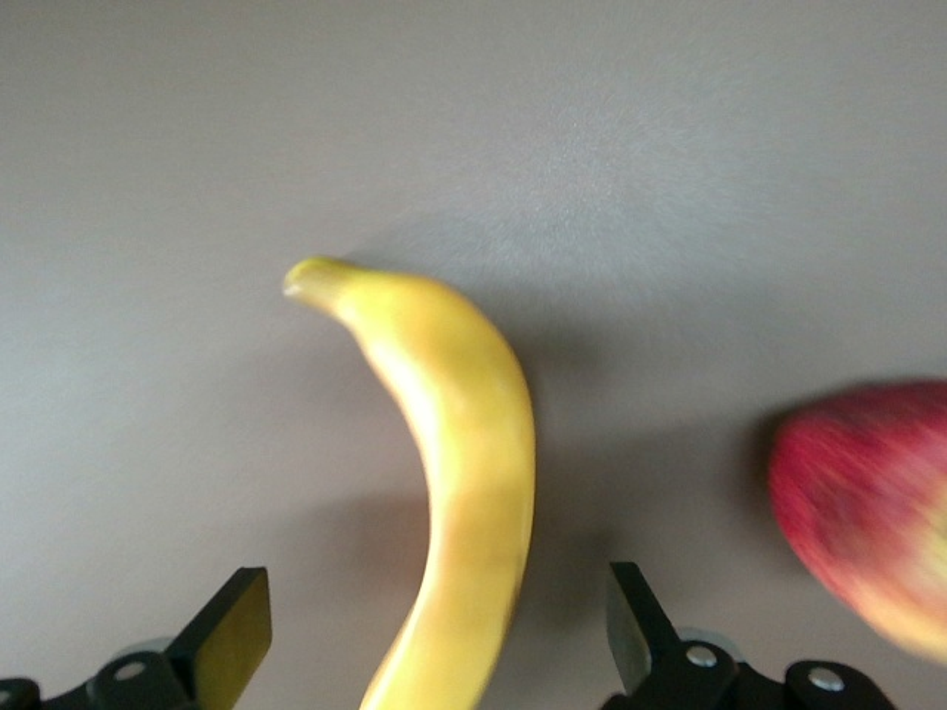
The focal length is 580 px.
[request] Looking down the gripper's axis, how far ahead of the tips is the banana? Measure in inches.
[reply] Ignoring sideways offset, the banana is ahead of the fingertips along the gripper's pointing direction by 0.5 inches.
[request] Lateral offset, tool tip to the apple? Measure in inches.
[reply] For the fingers to line up with the apple, the hand should shift 4.2 inches to the right.
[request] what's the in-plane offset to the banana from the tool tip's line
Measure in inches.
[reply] Lining up the fingers on the banana means moving them 0.1 inches to the right and 2.3 inches up.
